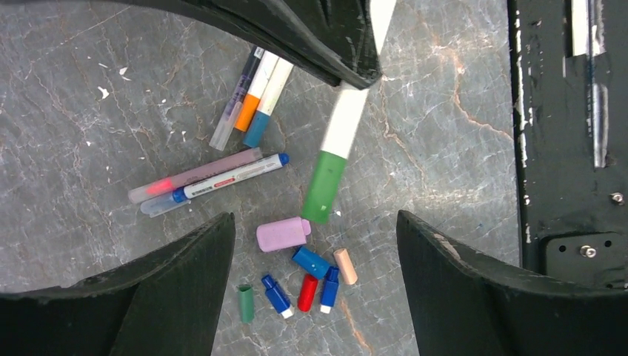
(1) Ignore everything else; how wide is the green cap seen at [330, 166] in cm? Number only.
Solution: 1.2
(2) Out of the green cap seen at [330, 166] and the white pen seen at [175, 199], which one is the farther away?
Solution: white pen
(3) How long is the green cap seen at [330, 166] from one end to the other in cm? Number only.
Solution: 2.9
